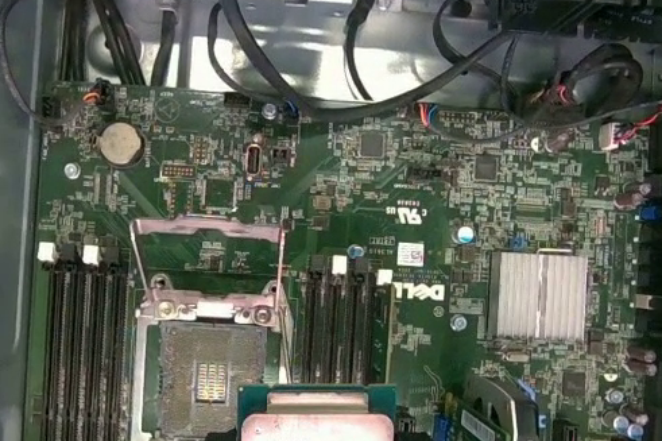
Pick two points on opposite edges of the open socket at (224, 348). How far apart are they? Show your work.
Physical span ≈ 7.7 cm
Endpoints: (135, 348), (291, 348)
Span in pixels = 291 − 135 = 156 px
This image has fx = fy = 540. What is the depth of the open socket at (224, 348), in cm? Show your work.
Distance from the camera = focal length × physical span ÷ span in pixels = 540 × 7.7 ÷ 156 = 26.7 cm
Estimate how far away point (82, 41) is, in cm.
28.1
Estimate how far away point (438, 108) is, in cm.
25.7
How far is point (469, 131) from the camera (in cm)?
27.2
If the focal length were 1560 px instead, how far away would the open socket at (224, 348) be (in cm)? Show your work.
Distance from the camera = focal length × physical span ÷ span in pixels = 1560 × 7.7 ÷ 156 = 77.0 cm
